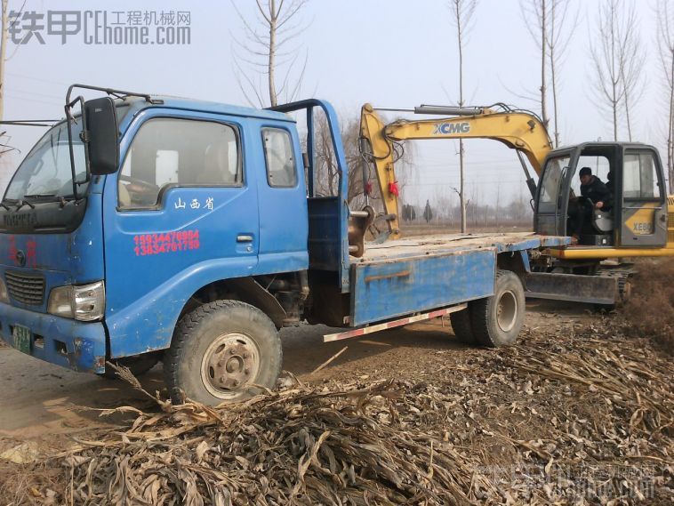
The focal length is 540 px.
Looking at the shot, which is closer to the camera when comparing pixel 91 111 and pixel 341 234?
pixel 91 111

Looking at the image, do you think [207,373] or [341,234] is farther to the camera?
[341,234]

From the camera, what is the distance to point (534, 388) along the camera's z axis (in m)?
4.62

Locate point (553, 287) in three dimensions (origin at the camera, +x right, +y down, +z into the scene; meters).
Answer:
(3.44, 0.55, 8.61)

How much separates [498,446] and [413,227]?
35020 millimetres

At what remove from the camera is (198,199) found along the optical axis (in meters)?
3.94

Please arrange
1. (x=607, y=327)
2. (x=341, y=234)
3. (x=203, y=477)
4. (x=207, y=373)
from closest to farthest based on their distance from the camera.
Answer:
(x=203, y=477), (x=207, y=373), (x=341, y=234), (x=607, y=327)

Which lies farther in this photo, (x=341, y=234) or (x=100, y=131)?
(x=341, y=234)

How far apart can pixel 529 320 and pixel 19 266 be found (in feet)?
22.6

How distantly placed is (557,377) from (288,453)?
108 inches

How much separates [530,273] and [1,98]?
8644 millimetres

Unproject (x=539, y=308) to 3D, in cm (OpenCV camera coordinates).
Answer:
(348, 95, 932)

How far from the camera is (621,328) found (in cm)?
686

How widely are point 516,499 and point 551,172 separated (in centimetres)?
757

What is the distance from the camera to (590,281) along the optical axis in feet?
27.1

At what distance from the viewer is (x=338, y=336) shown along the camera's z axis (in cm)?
471

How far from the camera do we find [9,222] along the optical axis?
160 inches

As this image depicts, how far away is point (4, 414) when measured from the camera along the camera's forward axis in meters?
4.35

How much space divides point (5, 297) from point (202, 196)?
1.80m

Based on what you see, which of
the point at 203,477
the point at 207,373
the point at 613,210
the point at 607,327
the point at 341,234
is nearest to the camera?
the point at 203,477

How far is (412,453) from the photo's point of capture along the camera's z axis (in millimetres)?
3230

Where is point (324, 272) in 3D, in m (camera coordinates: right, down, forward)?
(-0.11, 0.18, 4.98)

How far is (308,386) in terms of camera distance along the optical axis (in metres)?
4.78
